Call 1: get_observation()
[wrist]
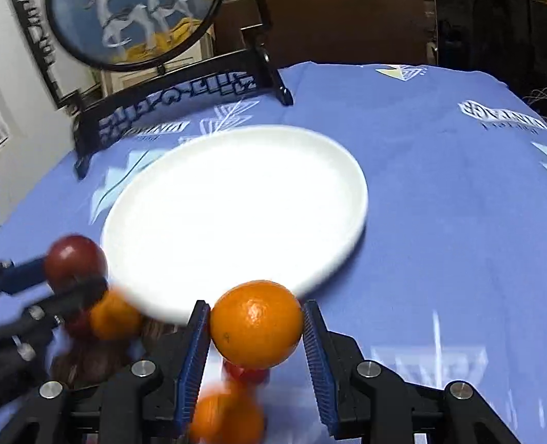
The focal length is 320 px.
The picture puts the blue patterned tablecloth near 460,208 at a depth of 10.5 inches.
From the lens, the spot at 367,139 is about 14.8 inches away.
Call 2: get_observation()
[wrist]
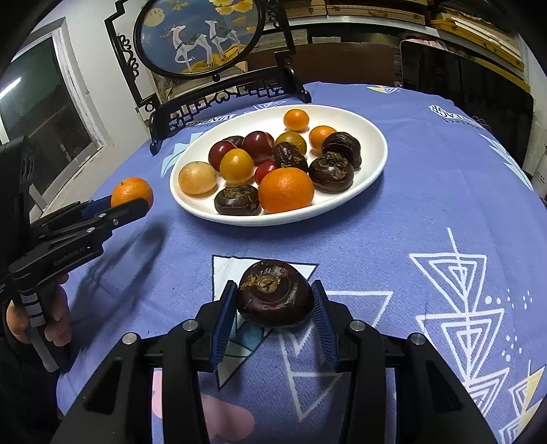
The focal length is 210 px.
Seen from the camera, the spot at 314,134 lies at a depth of 8.5 inches.
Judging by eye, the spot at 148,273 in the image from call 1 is 10.6 inches from the camera.
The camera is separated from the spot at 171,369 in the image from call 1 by 3.0 inches.
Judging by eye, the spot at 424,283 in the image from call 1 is 8.8 inches from the camera.
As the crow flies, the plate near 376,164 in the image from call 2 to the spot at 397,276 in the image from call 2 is 4.0 inches.
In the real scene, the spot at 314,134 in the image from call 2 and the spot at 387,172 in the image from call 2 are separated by 3.6 inches, point to point.
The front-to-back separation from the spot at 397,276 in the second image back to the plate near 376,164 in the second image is 1.4 inches.
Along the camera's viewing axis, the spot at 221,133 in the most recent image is 11.6 inches out.
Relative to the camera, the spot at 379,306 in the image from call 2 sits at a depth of 4.9 inches.
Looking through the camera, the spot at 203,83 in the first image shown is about 20.0 inches away.
